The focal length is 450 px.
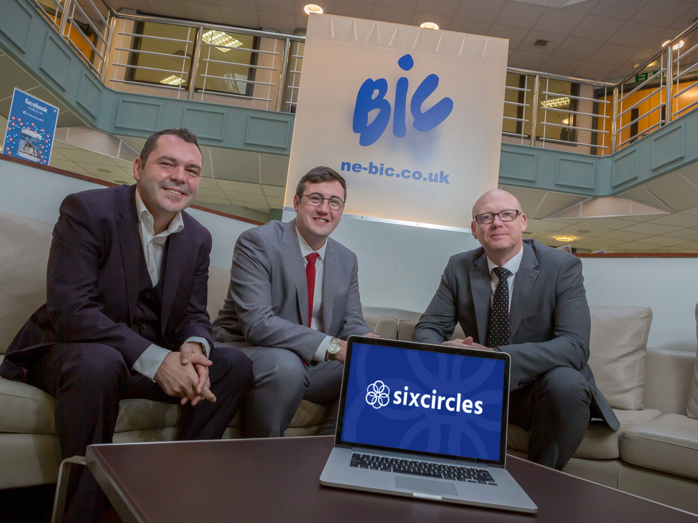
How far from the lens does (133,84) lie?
6.07 meters

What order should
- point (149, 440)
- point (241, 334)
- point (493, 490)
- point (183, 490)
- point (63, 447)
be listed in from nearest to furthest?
1. point (183, 490)
2. point (493, 490)
3. point (63, 447)
4. point (149, 440)
5. point (241, 334)

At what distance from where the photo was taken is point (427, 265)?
2696 mm

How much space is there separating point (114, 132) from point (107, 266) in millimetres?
5319

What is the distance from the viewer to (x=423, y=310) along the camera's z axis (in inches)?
104

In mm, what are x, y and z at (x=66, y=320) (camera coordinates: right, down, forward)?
(-748, 158, 1192)

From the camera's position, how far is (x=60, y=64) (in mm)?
4774

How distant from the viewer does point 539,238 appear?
811 cm

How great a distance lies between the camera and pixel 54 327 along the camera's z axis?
123 centimetres

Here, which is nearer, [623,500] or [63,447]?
[623,500]

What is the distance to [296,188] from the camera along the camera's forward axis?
72.7 inches

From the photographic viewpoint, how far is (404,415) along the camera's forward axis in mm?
889

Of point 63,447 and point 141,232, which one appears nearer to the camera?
point 63,447

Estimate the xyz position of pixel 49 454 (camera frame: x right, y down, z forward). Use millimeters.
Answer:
(-741, 477, 1113)

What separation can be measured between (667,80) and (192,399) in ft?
20.2

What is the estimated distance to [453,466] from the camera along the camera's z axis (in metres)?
0.84

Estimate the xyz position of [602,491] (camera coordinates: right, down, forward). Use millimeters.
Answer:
(444, 403, 772)

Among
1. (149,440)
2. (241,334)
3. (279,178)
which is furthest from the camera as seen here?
(279,178)

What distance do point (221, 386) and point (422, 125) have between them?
2.06m

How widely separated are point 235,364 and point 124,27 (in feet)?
26.5

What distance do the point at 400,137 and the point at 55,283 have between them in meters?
2.06

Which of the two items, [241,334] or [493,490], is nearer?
[493,490]

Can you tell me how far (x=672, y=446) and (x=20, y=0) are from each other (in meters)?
5.53
